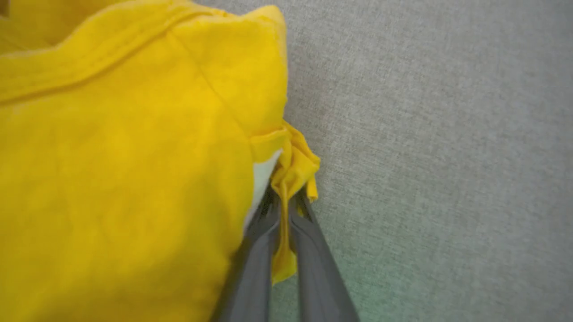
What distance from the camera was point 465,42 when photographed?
0.125m

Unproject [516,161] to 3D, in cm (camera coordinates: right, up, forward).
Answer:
(12.2, 0.0, 11.1)

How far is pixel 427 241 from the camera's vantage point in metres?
0.100

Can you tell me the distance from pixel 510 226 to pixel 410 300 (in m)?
0.064

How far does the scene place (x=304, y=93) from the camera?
0.111m

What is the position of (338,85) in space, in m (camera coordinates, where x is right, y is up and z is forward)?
(0.028, 0.038, 0.113)

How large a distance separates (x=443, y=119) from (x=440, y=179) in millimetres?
32

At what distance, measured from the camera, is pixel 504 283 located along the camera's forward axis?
0.099 metres

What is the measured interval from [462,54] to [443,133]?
2.08 inches

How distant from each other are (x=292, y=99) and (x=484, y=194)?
0.106 metres

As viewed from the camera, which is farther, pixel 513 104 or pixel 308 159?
pixel 513 104

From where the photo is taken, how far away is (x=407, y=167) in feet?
0.348

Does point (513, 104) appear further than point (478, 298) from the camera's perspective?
Yes

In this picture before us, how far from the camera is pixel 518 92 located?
12.0 centimetres

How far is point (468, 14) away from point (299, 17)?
0.107m

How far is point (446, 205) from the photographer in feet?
0.340

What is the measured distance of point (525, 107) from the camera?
11.8cm

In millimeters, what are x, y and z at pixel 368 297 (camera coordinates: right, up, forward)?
(37, -60, 96)

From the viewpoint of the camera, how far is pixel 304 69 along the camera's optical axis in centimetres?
11.4

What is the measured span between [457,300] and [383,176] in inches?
2.54
